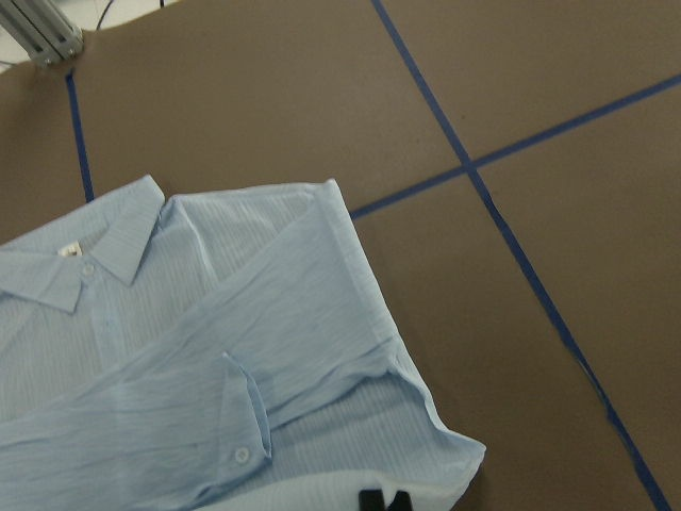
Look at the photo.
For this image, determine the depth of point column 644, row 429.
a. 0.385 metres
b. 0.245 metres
a. 0.385 metres
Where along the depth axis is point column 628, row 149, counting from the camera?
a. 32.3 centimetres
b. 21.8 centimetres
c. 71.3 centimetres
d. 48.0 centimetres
d. 48.0 centimetres
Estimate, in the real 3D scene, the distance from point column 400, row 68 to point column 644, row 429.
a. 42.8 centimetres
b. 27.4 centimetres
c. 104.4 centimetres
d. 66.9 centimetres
a. 42.8 centimetres
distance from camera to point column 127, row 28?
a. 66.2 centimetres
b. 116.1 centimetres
a. 66.2 centimetres
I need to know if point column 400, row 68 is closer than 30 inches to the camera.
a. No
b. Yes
b. Yes
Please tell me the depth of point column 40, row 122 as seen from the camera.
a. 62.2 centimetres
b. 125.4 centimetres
a. 62.2 centimetres
